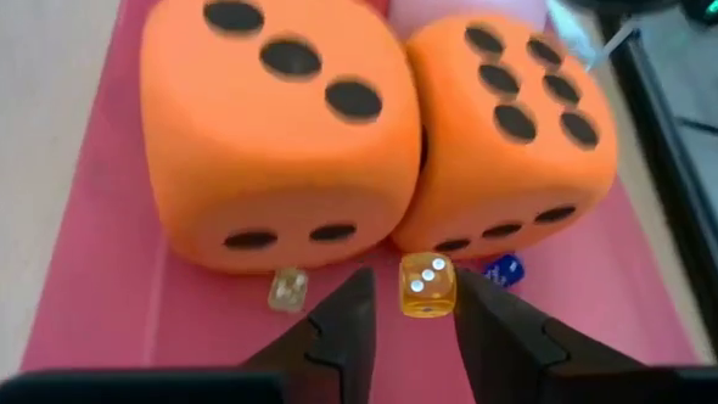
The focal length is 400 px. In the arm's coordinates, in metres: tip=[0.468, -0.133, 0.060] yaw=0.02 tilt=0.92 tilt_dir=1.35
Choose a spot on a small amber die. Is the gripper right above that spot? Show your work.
Small amber die: at (426, 286)
Spot straight below the gripper: (419, 285)
Offset right in the image ≈ -0.001 m
Offset up in the image ≈ -0.003 m
Image right, in the arm's axes = (cos(yaw), sin(yaw)) = (cos(0.02), sin(0.02)) = (1.000, 0.020)
Image up, in the arm's axes = (-sin(yaw), cos(yaw)) = (-0.020, 1.000)
Move = offset right · image right + offset up · image up = -0.001 · (1.000, 0.020) + (-0.003) · (-0.020, 1.000) = (-0.001, -0.003) m
Target = tip + move = (0.468, -0.133) + (-0.001, -0.003) = (0.467, -0.136) m
Distance to move = √((-0.001)² + (-0.003)²) = 0.003 m
Lined up (within 0.02 m)? 0.003 < 0.02, so yes
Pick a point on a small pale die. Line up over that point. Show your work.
Small pale die: at (285, 290)
Spot straight below the gripper: (419, 285)
Offset right in the image ≈ -0.033 m
Offset up in the image ≈ 0.014 m
Image right, in the arm's axes = (cos(yaw), sin(yaw)) = (cos(0.02), sin(0.02)) = (1.000, 0.020)
Image up, in the arm's axes = (-sin(yaw), cos(yaw)) = (-0.020, 1.000)
Move = offset right · image right + offset up · image up = -0.033 · (1.000, 0.020) + 0.014 · (-0.020, 1.000) = (-0.033, 0.013) m
Target = tip + move = (0.468, -0.133) + (-0.033, 0.013) = (0.435, -0.120) m
Distance to move = √((-0.033)² + 0.013²) = 0.035 m
Lined up to begin with (within 0.02 m)? 0.035 ≥ 0.02, so no
